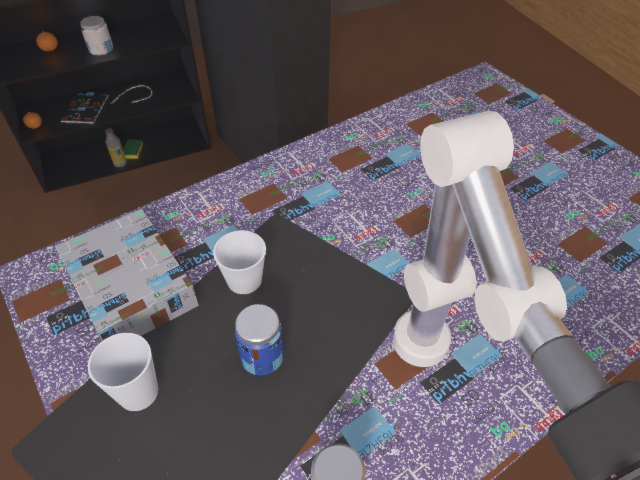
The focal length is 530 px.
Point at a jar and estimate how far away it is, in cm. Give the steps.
Pixel: (259, 339)
Edges: (237, 341), (281, 337)
Span in the image = sqrt((281 - 237)**2 + (341 - 337)**2) = 44 px
Real span ~ 6.6 cm
Depth = focal length * real span / span in the image = 530 * 6.6 / 44 = 79.5 cm
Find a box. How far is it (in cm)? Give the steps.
Pixel: (127, 276)
Edges: (81, 299), (171, 254)
Span in the image = sqrt((171 - 81)**2 + (299 - 254)**2) = 101 px
Real span ~ 16.0 cm
Depth = focal length * real span / span in the image = 530 * 16.0 / 101 = 84.0 cm
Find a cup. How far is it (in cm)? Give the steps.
Pixel: (241, 257)
Edges: (230, 233), (257, 287)
Span in the image = sqrt((257 - 230)**2 + (287 - 233)**2) = 60 px
Real span ~ 10.6 cm
Depth = focal length * real span / span in the image = 530 * 10.6 / 60 = 93.6 cm
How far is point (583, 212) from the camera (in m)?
1.093
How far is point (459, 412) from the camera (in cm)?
81.5
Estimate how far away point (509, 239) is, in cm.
59.2
